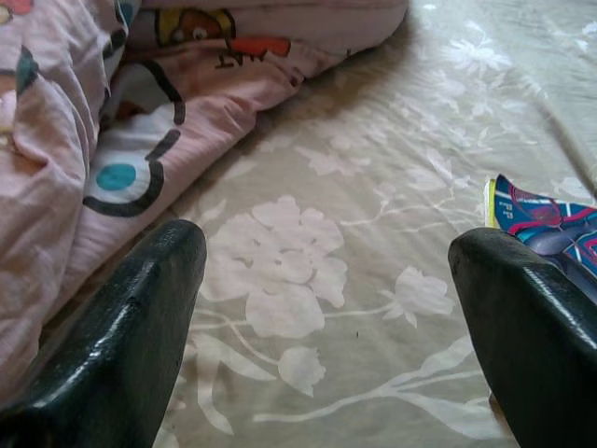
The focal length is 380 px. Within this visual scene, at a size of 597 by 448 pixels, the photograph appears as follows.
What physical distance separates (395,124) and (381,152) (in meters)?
0.05

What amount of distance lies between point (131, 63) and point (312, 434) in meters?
0.27

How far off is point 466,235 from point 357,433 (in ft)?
0.43

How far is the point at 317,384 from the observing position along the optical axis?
0.19 metres

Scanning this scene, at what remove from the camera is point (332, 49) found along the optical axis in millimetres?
357

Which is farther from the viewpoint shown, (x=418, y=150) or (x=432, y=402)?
(x=418, y=150)

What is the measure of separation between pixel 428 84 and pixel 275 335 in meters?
0.33

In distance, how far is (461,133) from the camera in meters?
0.35

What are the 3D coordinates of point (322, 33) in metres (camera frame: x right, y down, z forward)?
(0.018, -0.173, 0.336)

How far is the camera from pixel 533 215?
0.28m

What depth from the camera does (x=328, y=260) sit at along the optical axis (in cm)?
23.8

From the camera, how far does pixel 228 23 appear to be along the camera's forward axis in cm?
28.8

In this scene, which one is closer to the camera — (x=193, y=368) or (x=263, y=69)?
(x=193, y=368)

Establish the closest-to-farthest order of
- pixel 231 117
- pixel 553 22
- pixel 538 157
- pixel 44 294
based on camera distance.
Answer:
1. pixel 44 294
2. pixel 231 117
3. pixel 538 157
4. pixel 553 22

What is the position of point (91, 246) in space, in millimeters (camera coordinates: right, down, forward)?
(-111, 13, 193)

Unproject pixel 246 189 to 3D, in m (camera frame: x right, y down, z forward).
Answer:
(-0.040, -0.024, 0.266)

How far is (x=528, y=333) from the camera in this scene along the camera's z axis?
0.216 ft

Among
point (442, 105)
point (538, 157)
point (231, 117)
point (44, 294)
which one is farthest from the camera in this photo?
point (442, 105)

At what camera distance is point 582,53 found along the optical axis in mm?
502

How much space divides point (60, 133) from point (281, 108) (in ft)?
0.65

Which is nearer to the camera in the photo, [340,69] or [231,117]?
[231,117]

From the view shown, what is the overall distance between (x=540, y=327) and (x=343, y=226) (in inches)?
7.75

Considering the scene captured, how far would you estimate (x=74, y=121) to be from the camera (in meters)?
0.17
